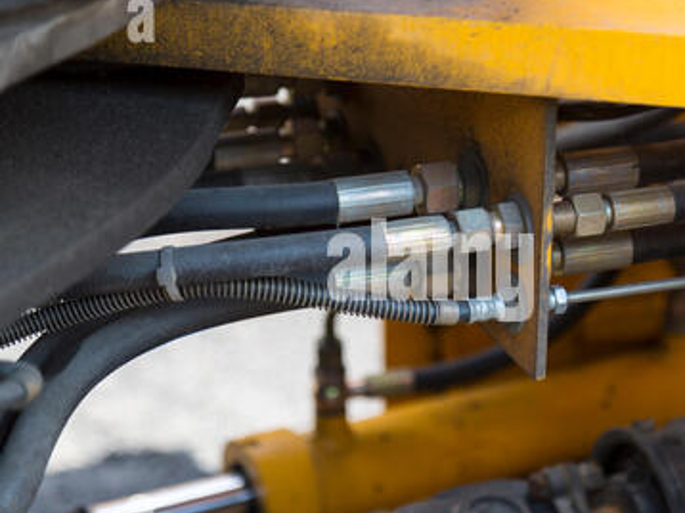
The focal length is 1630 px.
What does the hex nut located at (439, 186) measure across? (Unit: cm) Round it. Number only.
3
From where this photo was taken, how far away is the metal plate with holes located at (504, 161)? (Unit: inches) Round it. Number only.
39
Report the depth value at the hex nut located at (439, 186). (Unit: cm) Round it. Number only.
100
